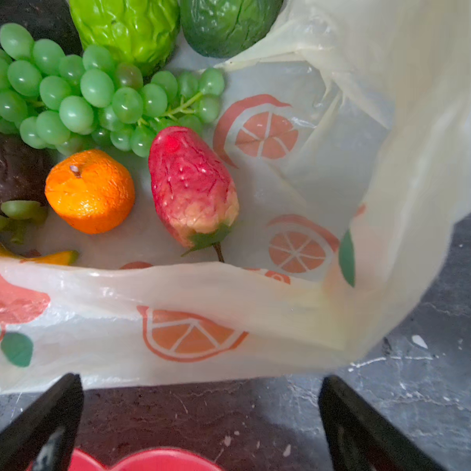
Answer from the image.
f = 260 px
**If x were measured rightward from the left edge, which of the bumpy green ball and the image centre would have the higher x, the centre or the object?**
the centre

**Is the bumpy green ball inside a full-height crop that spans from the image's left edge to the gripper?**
yes

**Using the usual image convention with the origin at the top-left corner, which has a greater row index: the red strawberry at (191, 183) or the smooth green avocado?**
the red strawberry

